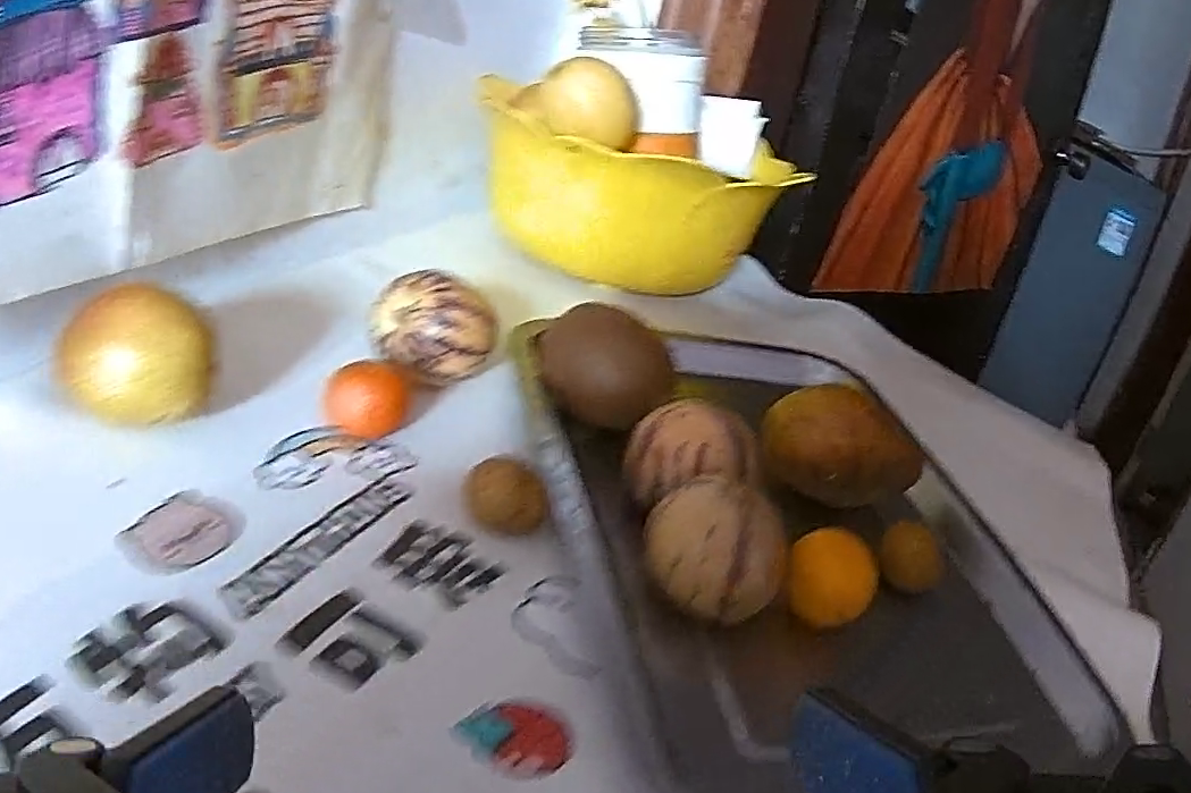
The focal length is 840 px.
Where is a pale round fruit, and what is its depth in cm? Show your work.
Position in the image: (434, 327)
Edge pixels: (381, 293), (489, 360)
Span in pixels = sqrt((489 - 381)^2 + (360 - 293)^2) = 127 px
Real span ≈ 5.5 cm
Depth = focal length * real span / span in pixels = 840 * 5.5 / 127 = 36.4 cm
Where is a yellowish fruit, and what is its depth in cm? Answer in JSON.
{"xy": [137, 357], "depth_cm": 26.9}
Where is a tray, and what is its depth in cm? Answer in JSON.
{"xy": [970, 659], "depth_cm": 28.2}
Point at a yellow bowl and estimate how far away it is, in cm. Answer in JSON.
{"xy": [648, 225], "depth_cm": 45.3}
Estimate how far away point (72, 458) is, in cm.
27.2
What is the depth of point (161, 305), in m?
0.274
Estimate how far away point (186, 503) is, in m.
0.269
